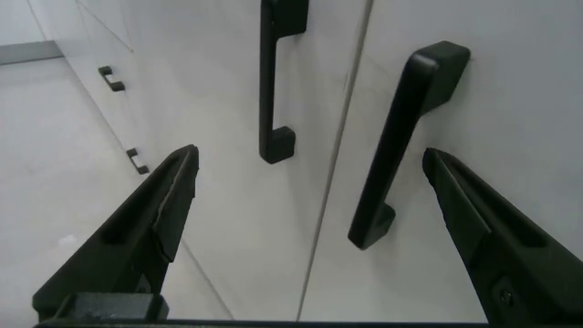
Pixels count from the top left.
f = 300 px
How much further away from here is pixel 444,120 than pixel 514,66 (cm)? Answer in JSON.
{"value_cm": 2.3}
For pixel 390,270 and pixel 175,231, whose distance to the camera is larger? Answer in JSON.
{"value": "pixel 390,270"}
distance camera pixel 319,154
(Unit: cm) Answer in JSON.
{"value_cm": 18.5}
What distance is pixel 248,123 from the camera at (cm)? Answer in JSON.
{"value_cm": 24.7}
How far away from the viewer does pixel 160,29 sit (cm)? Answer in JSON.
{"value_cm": 33.5}
